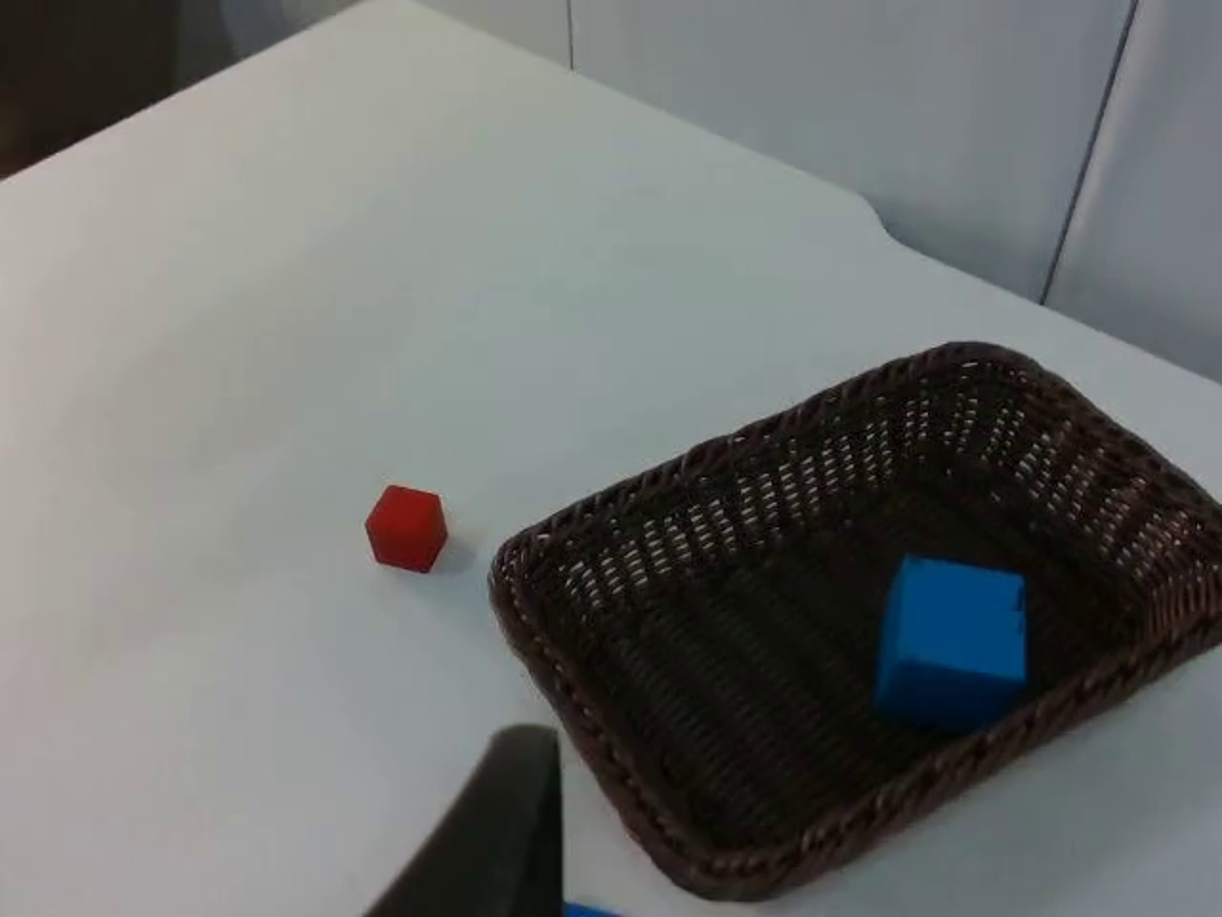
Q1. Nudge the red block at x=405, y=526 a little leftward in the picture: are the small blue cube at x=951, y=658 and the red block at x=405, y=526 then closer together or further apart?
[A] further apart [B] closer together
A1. A

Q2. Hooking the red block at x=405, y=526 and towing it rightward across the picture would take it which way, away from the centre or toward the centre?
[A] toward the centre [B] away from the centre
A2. A

